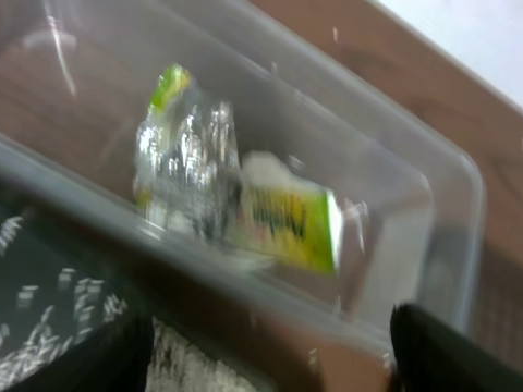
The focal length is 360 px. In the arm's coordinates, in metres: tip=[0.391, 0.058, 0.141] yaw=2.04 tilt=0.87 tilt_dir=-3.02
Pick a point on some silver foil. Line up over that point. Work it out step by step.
Silver foil: pixel (187, 163)
Spot straight below the gripper: (183, 322)
Error right in the picture ≈ -0.013 m
Error up in the picture ≈ 0.084 m
Picture right, in the arm's axes = (cos(yaw), sin(yaw)) = (cos(2.04), sin(2.04)) = (-0.452, 0.892)
Picture up, in the arm's axes = (-sin(yaw), cos(yaw)) = (-0.892, -0.452)
Move = error right × picture right + error up × picture up = -0.013 × (-0.452, 0.892) + 0.084 × (-0.892, -0.452) = (-0.069, -0.050) m
Goal = tip + move = (0.391, 0.058) + (-0.069, -0.050) = (0.322, 0.008) m
Distance to move = √((-0.069)² + (-0.050)²) = 0.085 m
Lined up already (within 0.02 m)? 0.085 ≥ 0.02, so no
